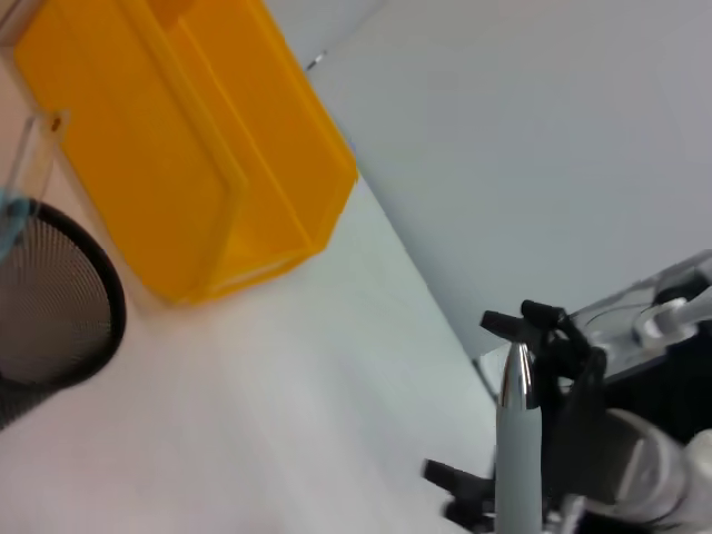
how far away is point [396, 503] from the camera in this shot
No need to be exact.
51 centimeters.
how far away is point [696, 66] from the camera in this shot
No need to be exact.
65 centimeters.
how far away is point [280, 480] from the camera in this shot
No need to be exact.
44 centimeters.
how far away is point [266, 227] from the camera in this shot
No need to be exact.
52 centimeters.
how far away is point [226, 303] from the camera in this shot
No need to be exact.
49 centimeters.
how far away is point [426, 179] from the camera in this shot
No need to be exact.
81 centimeters.
